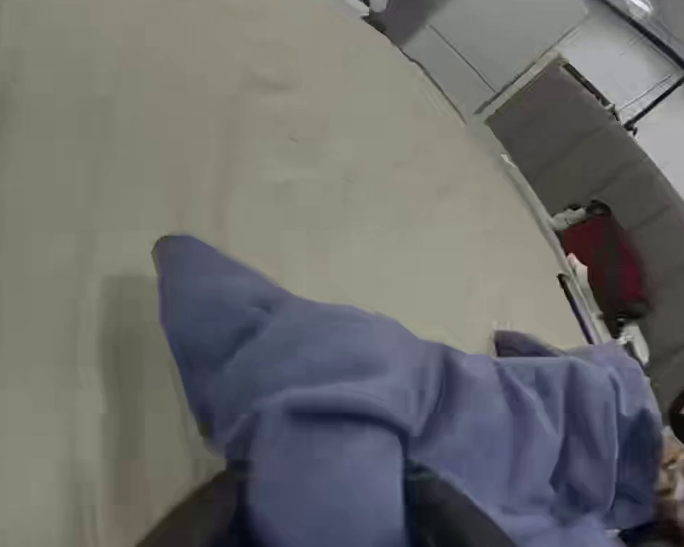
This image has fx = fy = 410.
Input: Does point (380, 49) fall at a range of less than 50 inches from the camera?
Output: yes
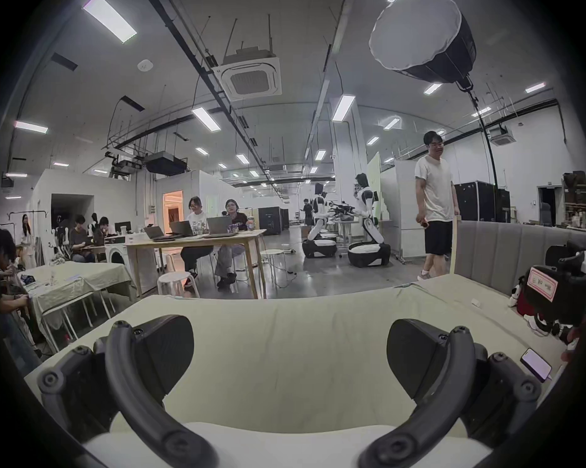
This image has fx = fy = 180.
Input: Does point (325, 322) fall at a range of less than 10 inches from the camera?
Output: no
